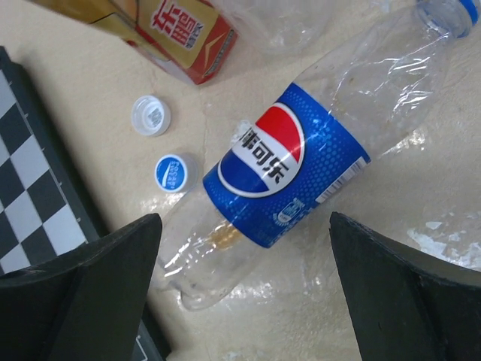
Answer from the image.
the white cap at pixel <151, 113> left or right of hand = Left.
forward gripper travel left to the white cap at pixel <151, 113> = 10.8 cm.
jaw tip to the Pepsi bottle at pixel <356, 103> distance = 8.0 cm.
